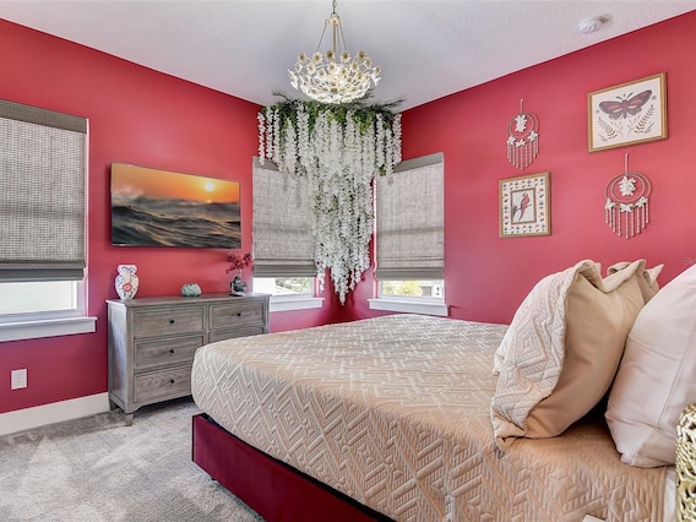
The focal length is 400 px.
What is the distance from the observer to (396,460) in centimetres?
122

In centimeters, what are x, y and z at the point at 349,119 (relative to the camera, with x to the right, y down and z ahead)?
(2, -148, 421)

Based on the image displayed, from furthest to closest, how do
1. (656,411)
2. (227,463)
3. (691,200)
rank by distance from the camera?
1. (691,200)
2. (227,463)
3. (656,411)

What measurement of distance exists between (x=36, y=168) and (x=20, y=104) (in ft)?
1.42

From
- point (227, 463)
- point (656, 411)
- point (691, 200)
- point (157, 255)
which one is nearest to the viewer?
point (656, 411)

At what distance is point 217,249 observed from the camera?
380 centimetres

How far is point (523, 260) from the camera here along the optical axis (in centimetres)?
351

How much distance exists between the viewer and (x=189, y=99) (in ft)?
11.8

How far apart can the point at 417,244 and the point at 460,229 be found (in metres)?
0.49

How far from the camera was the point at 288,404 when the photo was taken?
1.54m

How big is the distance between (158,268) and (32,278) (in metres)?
0.89

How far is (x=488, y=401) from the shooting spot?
129 centimetres

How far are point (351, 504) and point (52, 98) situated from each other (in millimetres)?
3304

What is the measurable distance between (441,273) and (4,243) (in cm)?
353

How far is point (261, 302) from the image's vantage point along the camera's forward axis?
11.7 feet

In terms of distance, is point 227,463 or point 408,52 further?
point 408,52

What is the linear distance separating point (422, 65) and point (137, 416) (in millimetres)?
3561

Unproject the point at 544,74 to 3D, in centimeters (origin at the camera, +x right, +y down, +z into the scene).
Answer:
(162, -155, 338)

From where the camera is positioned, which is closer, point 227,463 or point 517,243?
point 227,463

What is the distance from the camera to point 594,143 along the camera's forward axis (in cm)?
311

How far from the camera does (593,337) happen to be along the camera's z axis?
1.03 meters

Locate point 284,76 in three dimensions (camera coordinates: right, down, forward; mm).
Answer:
(-557, -1619, 3515)

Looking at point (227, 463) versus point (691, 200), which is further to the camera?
point (691, 200)
